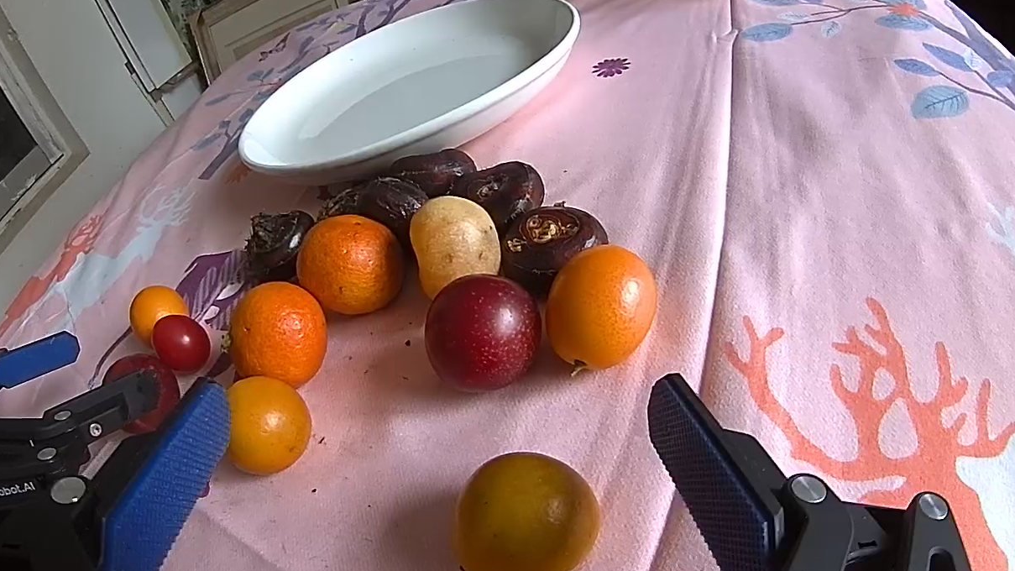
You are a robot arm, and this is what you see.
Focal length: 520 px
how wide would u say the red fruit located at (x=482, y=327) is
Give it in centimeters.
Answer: The red fruit located at (x=482, y=327): about 3.7 centimeters.
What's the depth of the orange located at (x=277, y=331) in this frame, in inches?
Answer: Somewhere near 7.4 inches.
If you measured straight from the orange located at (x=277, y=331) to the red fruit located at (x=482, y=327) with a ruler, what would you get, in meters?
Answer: Approximately 0.081 meters.
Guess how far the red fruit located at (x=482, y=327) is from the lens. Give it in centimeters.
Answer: I'd say 15.6 centimeters.
